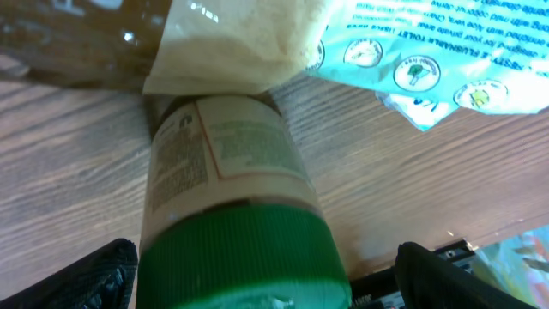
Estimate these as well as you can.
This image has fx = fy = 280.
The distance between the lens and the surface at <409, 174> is 0.203 m.
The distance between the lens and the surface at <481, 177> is 0.231 m.
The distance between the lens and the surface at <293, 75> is 0.120 m.
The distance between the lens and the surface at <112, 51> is 0.101 m.
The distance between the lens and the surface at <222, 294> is 0.064 m.
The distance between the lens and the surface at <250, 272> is 0.066 m.
